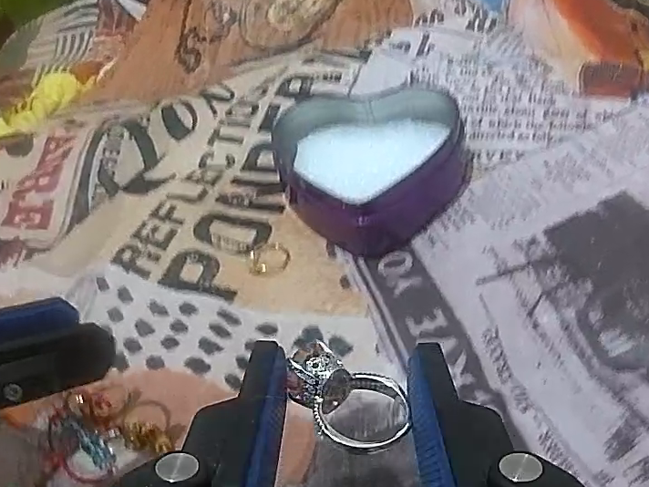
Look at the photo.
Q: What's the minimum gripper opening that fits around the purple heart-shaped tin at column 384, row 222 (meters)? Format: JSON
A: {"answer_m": 0.093}
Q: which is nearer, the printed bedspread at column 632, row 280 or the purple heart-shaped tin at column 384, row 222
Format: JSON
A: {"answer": "printed bedspread"}
